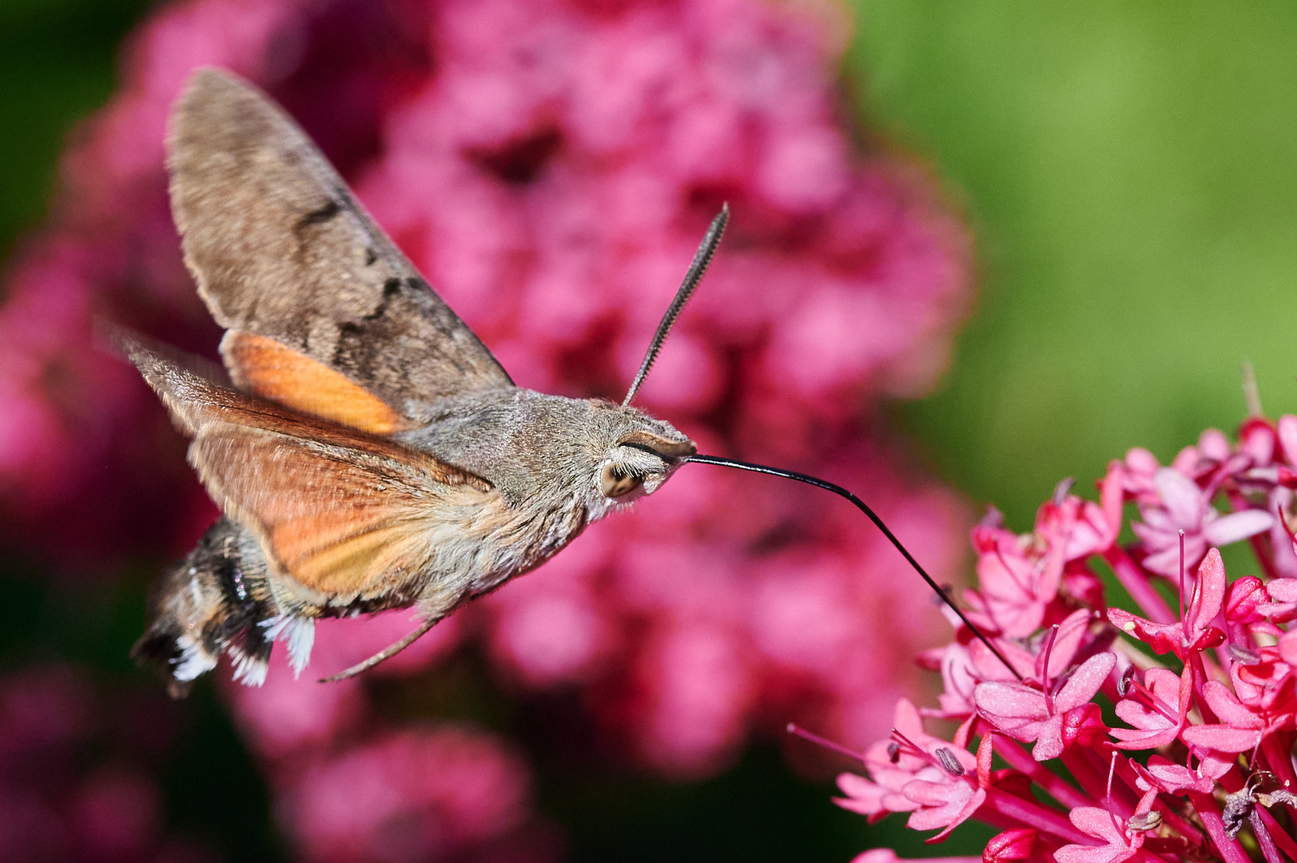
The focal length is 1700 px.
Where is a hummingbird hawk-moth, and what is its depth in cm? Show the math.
Location: (356, 413)
Edges: (168, 141), (491, 588)
Size in the image = √((491 − 168)² + (588 − 141)²) = 551 px
Real size ≈ 3.3 cm
Distance from the camera = focal length × real size ÷ size in the image = 1700 × 3.3 ÷ 551 = 10.2 cm
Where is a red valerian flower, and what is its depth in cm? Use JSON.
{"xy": [1047, 707], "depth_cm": 8.2}
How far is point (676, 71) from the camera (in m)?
0.146
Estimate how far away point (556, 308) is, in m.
0.138
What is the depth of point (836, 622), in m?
0.147
